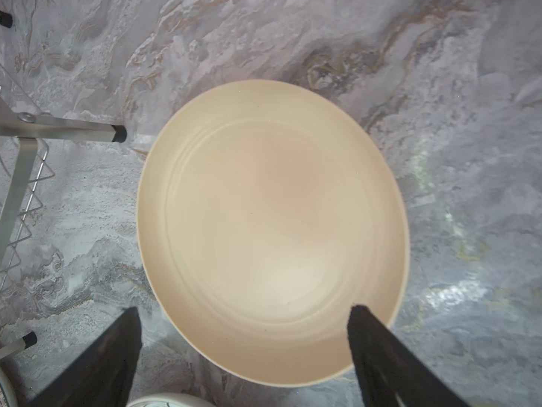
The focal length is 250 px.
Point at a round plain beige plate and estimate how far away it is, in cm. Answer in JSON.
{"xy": [272, 224], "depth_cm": 19.7}
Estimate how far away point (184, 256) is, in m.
0.232
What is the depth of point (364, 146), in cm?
16.2
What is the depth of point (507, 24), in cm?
13.5
